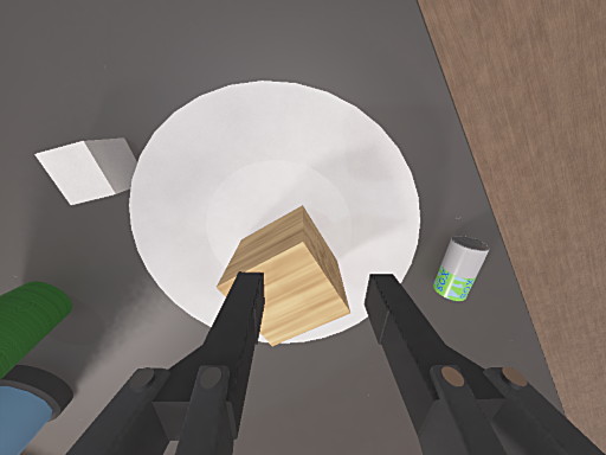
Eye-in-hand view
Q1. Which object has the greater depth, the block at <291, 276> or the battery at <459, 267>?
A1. battery

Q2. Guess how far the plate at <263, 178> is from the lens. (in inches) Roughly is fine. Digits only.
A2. 7

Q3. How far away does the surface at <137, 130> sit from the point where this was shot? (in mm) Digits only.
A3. 156

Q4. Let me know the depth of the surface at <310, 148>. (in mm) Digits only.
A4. 153

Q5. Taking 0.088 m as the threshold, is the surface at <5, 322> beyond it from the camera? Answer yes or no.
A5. Yes.

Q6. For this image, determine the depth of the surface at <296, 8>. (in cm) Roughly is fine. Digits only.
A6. 13

